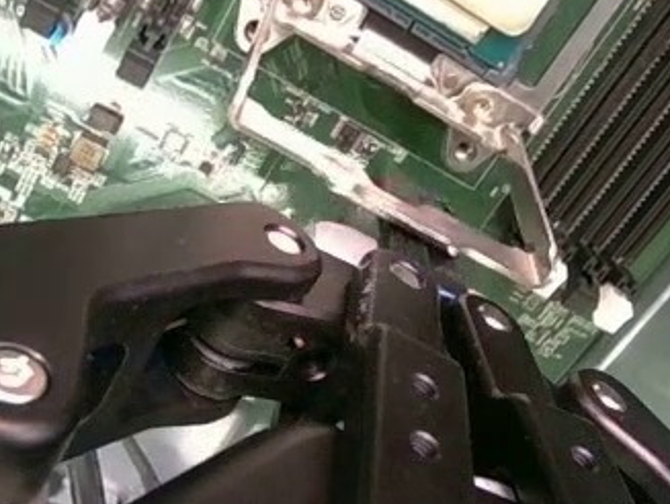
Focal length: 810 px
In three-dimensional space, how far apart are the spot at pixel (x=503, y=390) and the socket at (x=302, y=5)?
In the real scene, the spot at pixel (x=503, y=390) and the socket at (x=302, y=5) are separated by 10.2 centimetres, point to point.
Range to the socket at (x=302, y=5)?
From the viewpoint of this photo, the socket at (x=302, y=5) is 17.5 centimetres away.
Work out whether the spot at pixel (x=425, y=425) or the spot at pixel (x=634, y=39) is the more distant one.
Of the pair the spot at pixel (x=425, y=425) and the spot at pixel (x=634, y=39), the one farther out is the spot at pixel (x=634, y=39).
